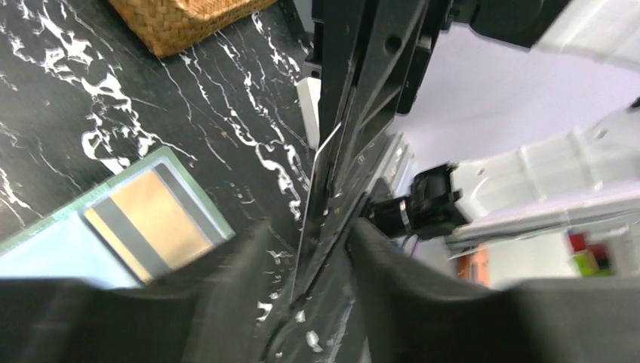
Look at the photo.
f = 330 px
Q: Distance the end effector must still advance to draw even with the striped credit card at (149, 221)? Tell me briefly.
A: About 46 millimeters along the axis.
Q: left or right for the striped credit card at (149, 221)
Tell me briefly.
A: Left, that's it.
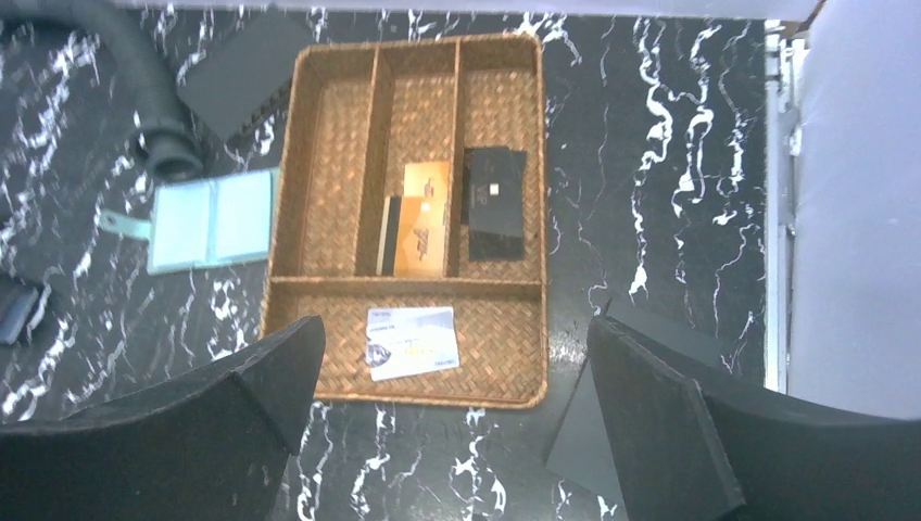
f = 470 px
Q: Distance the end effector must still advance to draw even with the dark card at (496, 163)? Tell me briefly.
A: About 305 millimeters along the axis.
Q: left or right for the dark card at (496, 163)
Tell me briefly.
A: Right, that's it.
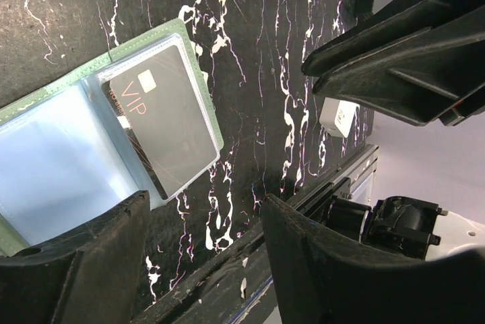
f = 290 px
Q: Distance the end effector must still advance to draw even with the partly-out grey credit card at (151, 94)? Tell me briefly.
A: About 59 millimeters along the axis.
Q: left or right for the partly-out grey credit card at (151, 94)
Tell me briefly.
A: Left, that's it.
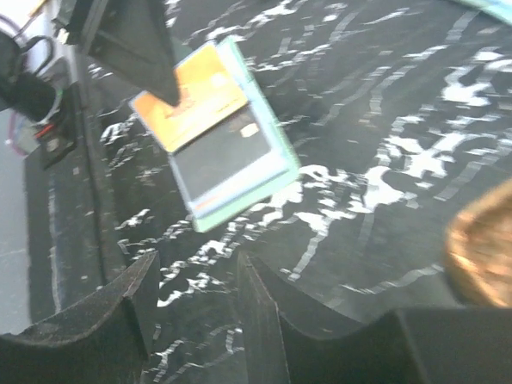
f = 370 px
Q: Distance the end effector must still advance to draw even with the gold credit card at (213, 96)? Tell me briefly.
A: About 185 millimeters along the axis.
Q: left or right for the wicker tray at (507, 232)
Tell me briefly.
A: Right, that's it.
